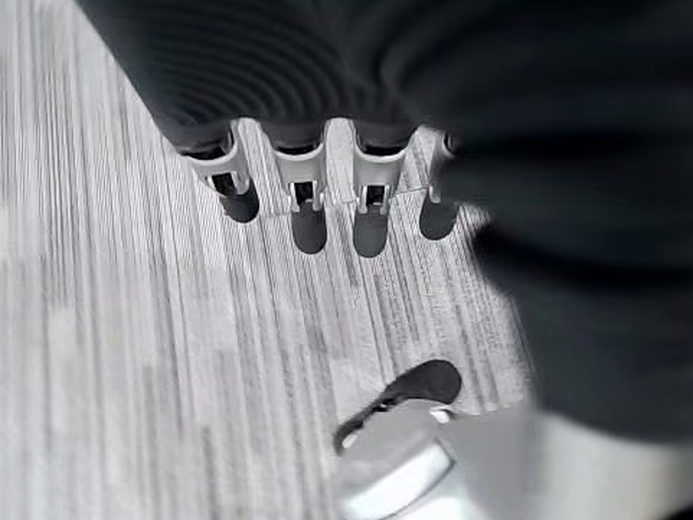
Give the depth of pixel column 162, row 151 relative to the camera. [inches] Approx. 26.8 in.
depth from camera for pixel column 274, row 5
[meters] Approx. 0.064 m.
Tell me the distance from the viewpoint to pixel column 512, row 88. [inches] Approx. 2.4 in.
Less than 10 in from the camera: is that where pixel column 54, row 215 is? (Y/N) N.
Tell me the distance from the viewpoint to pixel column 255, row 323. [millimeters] Approx. 607 mm.
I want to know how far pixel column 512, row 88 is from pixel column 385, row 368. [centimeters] Approx. 55.1 cm.
